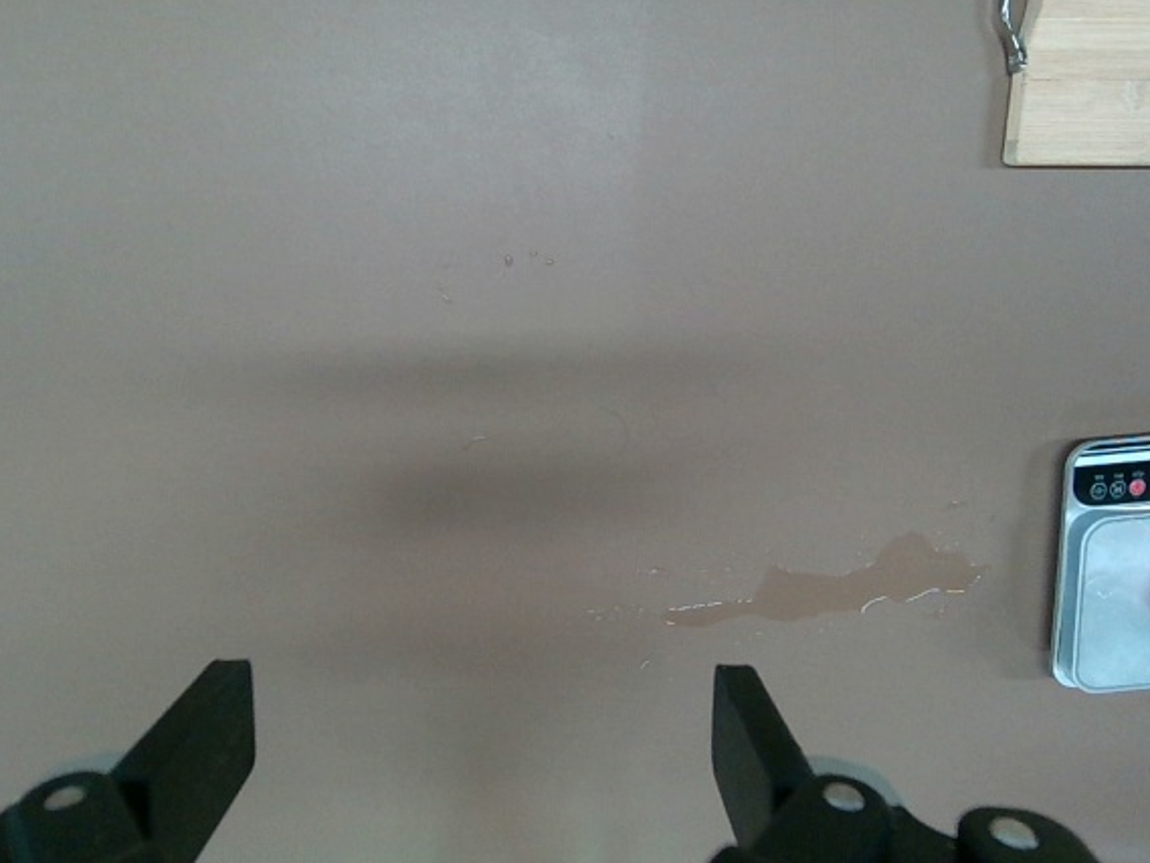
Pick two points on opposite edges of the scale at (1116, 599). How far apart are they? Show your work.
Real size ≈ 19.6 cm
Edge pixels: (1114, 439), (1114, 690)
Apparent size = 690 - 439 = 251 px
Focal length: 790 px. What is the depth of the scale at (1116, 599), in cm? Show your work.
Depth = focal length * real size / apparent size = 790 * 19.6 / 251 = 61.7 cm
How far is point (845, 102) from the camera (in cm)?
52.1
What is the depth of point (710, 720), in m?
0.625
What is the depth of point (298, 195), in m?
0.520
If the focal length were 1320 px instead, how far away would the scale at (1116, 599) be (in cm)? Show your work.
Depth = focal length * real size / apparent size = 1320 * 19.6 / 251 = 103.1 cm
